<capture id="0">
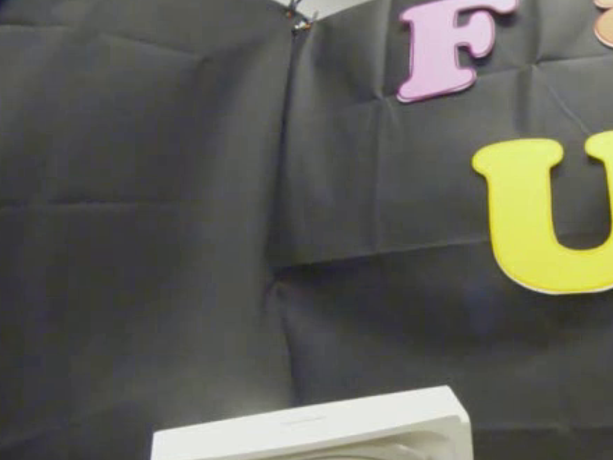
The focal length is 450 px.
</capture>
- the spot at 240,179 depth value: 1048 mm.
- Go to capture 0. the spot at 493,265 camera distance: 726 mm.
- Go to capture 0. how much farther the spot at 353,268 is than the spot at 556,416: 309 mm.
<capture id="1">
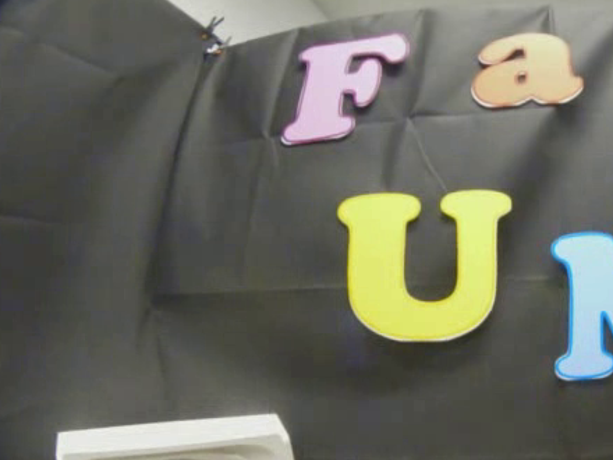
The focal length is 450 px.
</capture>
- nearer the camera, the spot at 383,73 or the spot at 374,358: The spot at 374,358.
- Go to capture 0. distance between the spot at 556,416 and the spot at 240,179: 878 mm.
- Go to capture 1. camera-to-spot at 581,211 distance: 713 mm.
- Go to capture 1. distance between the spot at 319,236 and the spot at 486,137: 415 mm.
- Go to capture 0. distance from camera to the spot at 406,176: 893 mm.
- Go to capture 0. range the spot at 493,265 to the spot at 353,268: 301 mm.
